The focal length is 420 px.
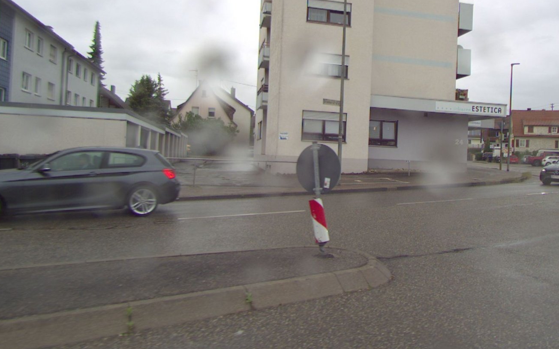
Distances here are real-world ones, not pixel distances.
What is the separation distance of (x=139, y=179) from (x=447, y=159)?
21005 millimetres

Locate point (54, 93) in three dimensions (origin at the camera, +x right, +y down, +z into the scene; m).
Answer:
(-16.73, -5.89, 32.75)

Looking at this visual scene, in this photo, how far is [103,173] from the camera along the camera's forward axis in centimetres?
883

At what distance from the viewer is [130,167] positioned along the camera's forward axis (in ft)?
29.7

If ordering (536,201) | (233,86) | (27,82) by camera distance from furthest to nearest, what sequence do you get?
1. (233,86)
2. (27,82)
3. (536,201)

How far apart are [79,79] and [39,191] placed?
35933mm

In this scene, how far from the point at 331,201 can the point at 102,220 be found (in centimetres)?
553

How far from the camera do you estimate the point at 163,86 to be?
5910cm

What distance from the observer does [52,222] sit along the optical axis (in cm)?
835

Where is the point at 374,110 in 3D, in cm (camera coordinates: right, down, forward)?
(564, -365, 2445)

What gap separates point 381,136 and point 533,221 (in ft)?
54.7

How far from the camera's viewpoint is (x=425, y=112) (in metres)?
24.9

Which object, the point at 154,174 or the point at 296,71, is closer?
the point at 154,174

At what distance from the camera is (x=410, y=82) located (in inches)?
972

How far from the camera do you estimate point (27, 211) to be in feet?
27.5

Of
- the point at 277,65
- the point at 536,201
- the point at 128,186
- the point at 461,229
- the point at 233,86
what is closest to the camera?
the point at 461,229

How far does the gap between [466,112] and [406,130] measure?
16.3 ft

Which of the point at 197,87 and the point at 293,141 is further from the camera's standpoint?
the point at 197,87

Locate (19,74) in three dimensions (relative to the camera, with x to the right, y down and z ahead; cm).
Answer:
(-1593, -595, 2717)

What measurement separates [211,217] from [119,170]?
2.12m

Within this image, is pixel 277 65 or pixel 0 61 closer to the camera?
pixel 277 65

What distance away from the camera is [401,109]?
24.7 metres

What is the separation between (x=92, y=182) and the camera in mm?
8762
